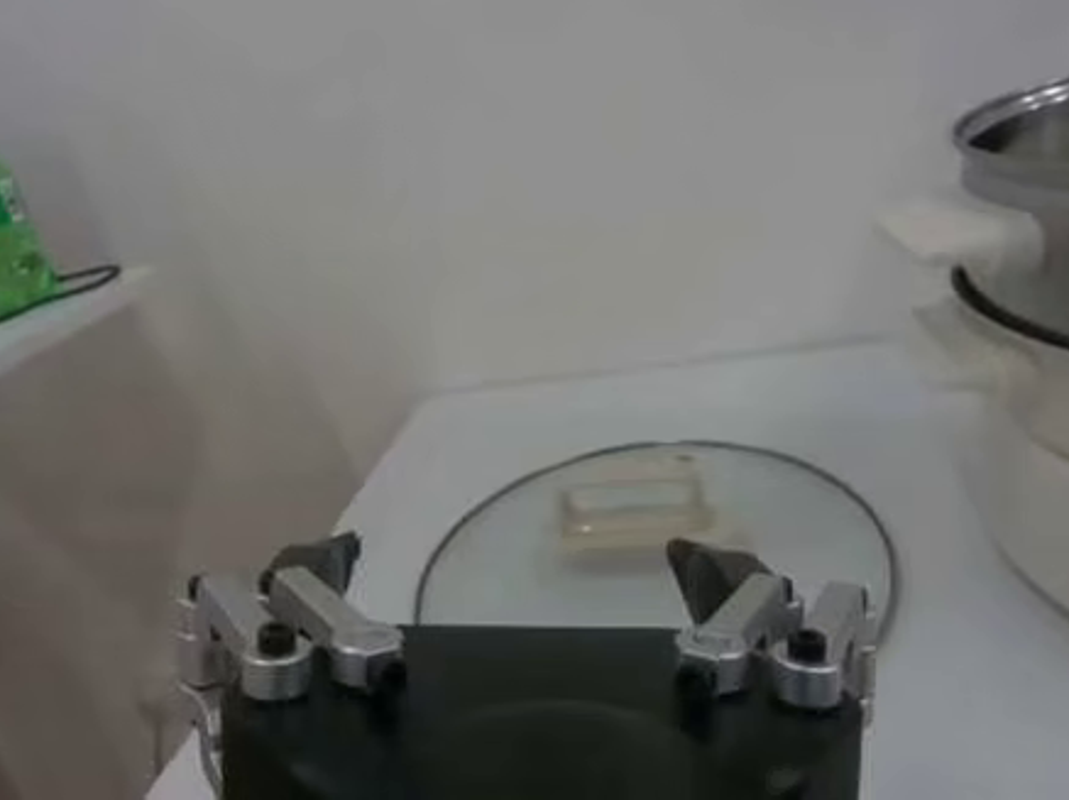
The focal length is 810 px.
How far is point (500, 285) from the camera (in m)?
0.768
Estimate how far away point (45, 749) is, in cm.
132.6
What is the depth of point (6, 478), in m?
1.064
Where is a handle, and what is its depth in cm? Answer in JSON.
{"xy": [977, 236], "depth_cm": 32.7}
